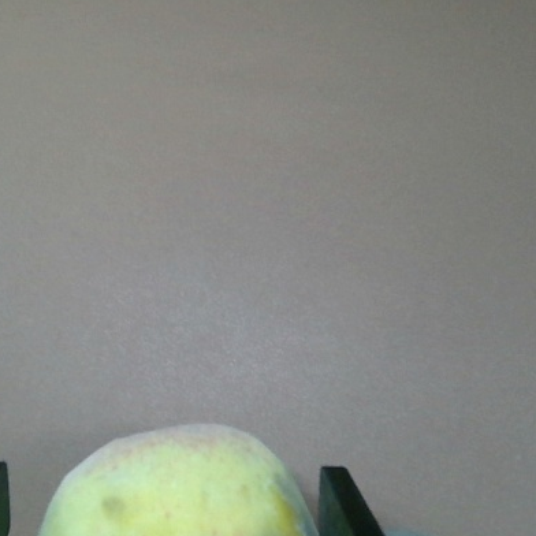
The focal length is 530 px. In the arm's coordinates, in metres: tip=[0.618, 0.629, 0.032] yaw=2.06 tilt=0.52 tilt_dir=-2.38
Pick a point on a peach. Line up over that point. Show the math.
Peach: pixel (179, 523)
Where the gripper would land: (168, 477)
Offset right in the picture ≈ 0.007 m
Offset up in the picture ≈ -0.012 m
Picture right, in the arm's axes = (cos(yaw), sin(yaw)) = (cos(2.06), sin(2.06)) = (-0.470, 0.883)
Picture up, in the arm's axes = (-sin(yaw), cos(yaw)) = (-0.883, -0.470)
Move = offset right × picture right + offset up × picture up = 0.007 × (-0.470, 0.883) + (-0.012) × (-0.883, -0.470) = (0.007, 0.012) m
Target = tip + move = (0.618, 0.629) + (0.007, 0.012) = (0.625, 0.641) m
Length of the move = √(0.007² + 0.012²) = 0.014 m
Already lined up (within 0.02 m)? 0.014 < 0.02, so yes
